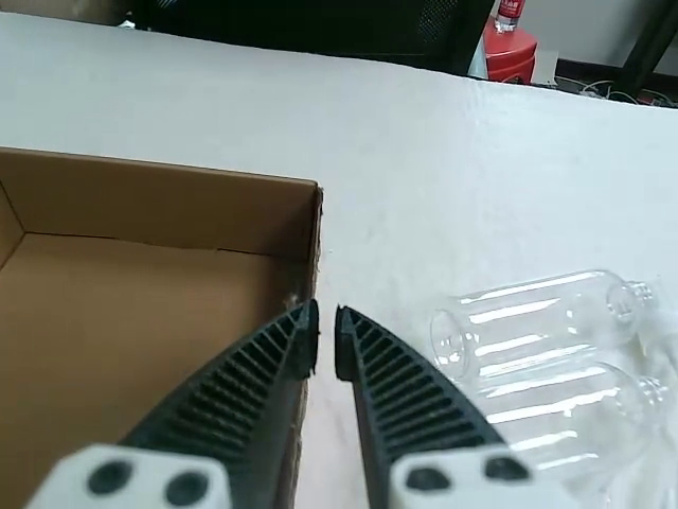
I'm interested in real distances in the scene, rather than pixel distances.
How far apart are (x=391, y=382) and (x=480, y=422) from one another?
0.068 ft

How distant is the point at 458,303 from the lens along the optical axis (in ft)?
0.836

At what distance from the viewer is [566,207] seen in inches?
12.92

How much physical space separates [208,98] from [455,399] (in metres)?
0.336

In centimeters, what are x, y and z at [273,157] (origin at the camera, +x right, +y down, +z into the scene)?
(-5.1, -6.7, 32.9)

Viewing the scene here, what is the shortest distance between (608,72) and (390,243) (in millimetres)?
2096

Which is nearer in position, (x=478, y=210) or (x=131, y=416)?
(x=131, y=416)

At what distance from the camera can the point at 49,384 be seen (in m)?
0.213

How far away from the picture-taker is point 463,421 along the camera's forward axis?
0.088 m

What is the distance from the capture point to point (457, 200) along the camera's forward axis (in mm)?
318

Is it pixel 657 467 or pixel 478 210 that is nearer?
pixel 657 467

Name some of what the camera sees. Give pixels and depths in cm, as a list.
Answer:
- bottles [540,312]: 26.0 cm

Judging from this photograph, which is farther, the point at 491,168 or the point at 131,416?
the point at 491,168

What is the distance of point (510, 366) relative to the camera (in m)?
0.236

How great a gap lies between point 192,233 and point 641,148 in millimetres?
358

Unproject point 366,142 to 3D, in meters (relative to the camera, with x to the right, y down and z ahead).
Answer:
(0.013, -0.082, 0.351)

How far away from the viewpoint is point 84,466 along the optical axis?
72mm

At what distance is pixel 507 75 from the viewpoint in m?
1.439
